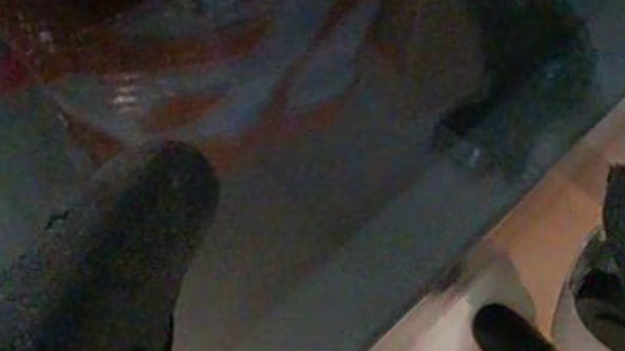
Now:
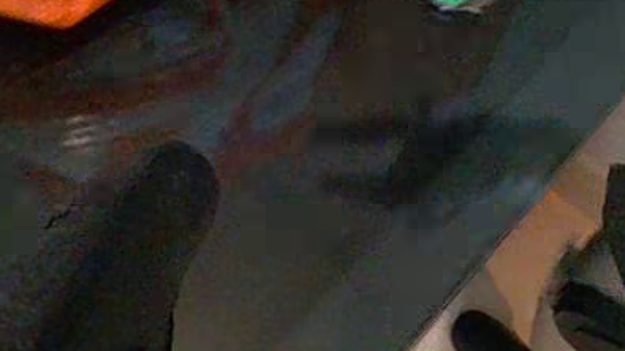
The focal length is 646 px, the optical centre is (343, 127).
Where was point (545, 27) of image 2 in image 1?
[580, 4]
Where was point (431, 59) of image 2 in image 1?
[467, 29]
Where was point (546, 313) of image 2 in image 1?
[568, 303]
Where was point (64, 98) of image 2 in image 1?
[119, 49]
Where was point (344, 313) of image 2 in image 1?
[373, 259]
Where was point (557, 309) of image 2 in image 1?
[579, 296]
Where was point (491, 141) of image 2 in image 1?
[522, 108]
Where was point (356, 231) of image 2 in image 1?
[389, 184]
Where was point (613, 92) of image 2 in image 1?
out of view
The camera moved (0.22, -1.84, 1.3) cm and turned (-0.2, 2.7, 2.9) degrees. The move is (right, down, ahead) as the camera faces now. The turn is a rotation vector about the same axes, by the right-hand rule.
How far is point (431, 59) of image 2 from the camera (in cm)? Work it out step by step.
In image 1: (467, 29)
Lens distortion: small
With the camera's turn undone = (467, 29) rotated by (0.2, -2.7, -2.9) degrees = (431, 22)
Disparity in y = 22 - 59 = -37 px
Pixels from centre = 22 - 127 = -105 px
Depth = (focal length × move down - pixels from centre × move ahead) / disparity = (646 × (-1.84) - (-105) × 1.3) / (-37) = (-1188.64 - (-136.5)) / (-37) = -1052.14 / (-37) = 28.4 cm
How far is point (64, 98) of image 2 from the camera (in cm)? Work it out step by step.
In image 1: (119, 49)
Lens distortion: small
With the camera's turn undone = (119, 49) rotated by (0.2, -2.7, -2.9) degrees = (80, 58)
Disparity in y = 58 - 98 = -40 px
Pixels from centre = 58 - 127 = -69 px
Depth = (focal length × move down - pixels from centre × move ahead) / disparity = (646 × (-1.84) - (-69) × 1.3) / (-40) = (-1188.64 - (-89.7)) / (-40) = -1098.94 / (-40) = 27.5 cm
